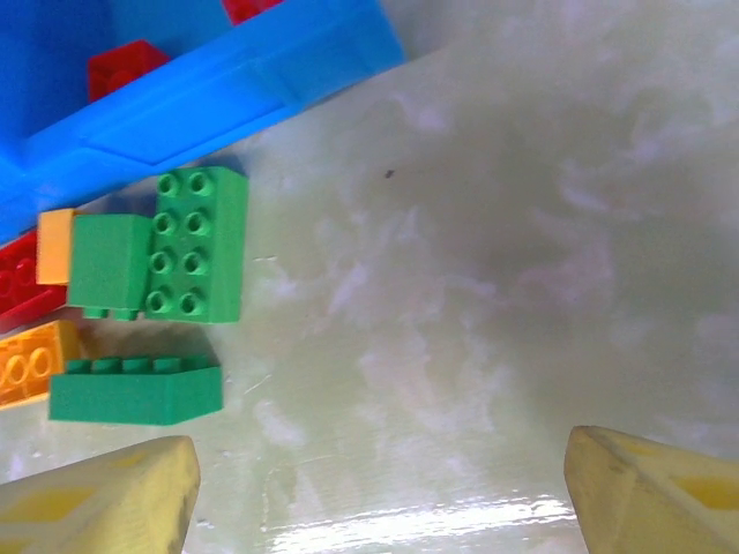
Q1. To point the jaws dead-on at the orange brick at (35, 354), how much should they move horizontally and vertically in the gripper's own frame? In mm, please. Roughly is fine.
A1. left by 158 mm, down by 46 mm

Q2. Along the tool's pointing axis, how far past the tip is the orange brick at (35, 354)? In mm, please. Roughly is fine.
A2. 102 mm

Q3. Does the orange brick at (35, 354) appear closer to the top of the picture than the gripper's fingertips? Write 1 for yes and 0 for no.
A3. 1

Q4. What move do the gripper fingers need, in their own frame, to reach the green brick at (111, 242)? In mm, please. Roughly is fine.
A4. left by 107 mm, up by 9 mm, forward by 100 mm

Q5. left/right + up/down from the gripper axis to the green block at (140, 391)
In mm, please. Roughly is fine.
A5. left by 91 mm, down by 39 mm

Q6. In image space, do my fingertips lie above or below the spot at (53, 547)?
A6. above

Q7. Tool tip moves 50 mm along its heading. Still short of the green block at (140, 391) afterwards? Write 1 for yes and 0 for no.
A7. 1

